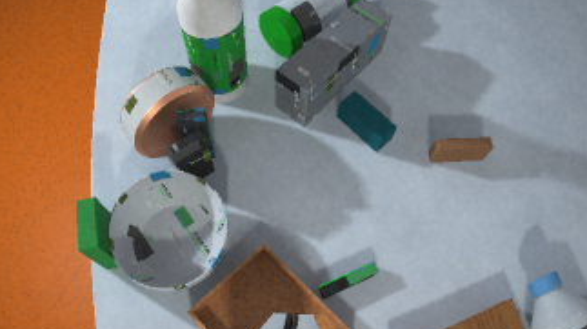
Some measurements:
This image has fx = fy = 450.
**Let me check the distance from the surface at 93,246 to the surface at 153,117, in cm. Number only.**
11.3

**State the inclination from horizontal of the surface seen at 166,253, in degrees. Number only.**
0

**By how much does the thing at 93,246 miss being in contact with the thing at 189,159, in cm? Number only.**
7.1

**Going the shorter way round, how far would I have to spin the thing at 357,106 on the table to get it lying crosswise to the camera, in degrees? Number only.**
47

